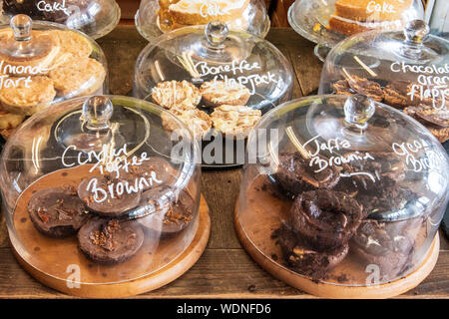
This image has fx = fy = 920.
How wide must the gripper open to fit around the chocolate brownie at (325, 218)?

91 mm

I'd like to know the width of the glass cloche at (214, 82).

246 mm

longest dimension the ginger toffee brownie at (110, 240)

82 mm

